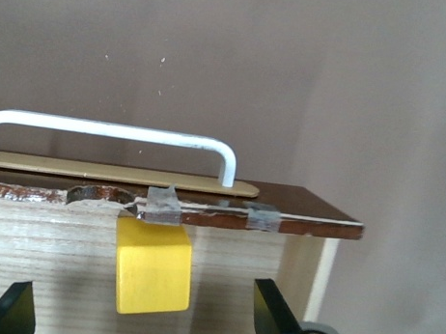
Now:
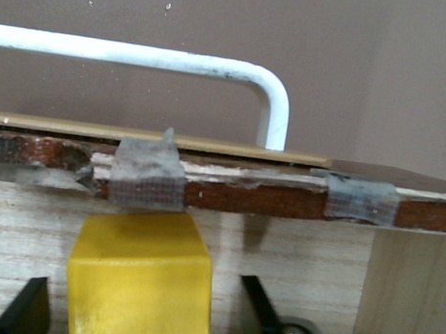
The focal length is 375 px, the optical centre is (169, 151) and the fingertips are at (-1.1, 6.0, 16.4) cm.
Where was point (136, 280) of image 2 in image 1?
[152, 257]
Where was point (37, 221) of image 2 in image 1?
[86, 221]
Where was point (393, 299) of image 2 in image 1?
[293, 265]
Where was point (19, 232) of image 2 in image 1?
[76, 227]
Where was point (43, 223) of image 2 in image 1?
[90, 222]
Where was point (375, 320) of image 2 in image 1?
[285, 276]
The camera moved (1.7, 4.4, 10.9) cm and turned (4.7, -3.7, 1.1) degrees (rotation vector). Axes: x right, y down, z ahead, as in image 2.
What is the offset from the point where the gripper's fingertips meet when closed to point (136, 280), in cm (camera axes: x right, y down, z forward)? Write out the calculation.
Match in image 1: (152, 257)
Lens distortion: small
Without the rotation = (152, 257) rotated by (-4.7, 3.7, -1.1) degrees = (179, 291)
Shift in x = 179 - 136 = 43 px
Pixels from centre = 179 - 169 = 10 px
Depth = (focal length * move right - pixels from centre * move ahead) / shift = (375 * 1.7 - 10 * 10.9) / 43 = (637.5 - 109) / 43 = 528.5 / 43 = 12.3 cm
Right of the camera = (x - centre x) * depth / focal length = (136 - 169) * 12.3 / 375 = -1.1 cm
Down from the camera = (y - centre y) * depth / focal length = (280 - 151) * 12.3 / 375 = 4.2 cm
From the fingertips = (right, down, depth) - fingertips = (-1.1, 4.2, 12.3) - (-1.1, 6.0, 16.4) = (0.0, -1.8, -4.1) cm
If I closed now, would that point be between the fingertips? no
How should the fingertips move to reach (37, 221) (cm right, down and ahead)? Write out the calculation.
Match in image 1: (86, 221)
Lens distortion: small
Without the rotation = (86, 221) rotated by (-4.7, 3.7, -1.1) degrees = (111, 254)
Shift in x = 111 - 37 = 74 px
Pixels from centre = 111 - 169 = -58 px
Depth = (focal length * move right - pixels from centre * move ahead) / shift = (375 * 1.7 - (-58) * 10.9) / 74 = (637.5 - (-632.2)) / 74 = 1269.7 / 74 = 17.2 cm
Right of the camera = (x - centre x) * depth / focal length = (37 - 169) * 17.2 / 375 = -6.1 cm
Down from the camera = (y - centre y) * depth / focal length = (221 - 151) * 17.2 / 375 = 3.2 cm
From the fingertips = (right, down, depth) - fingertips = (-6.1, 3.2, 17.2) - (-1.1, 6.0, 16.4) = (-5.0, -2.8, 0.8) cm
If I closed now, would that point be between the fingertips? no
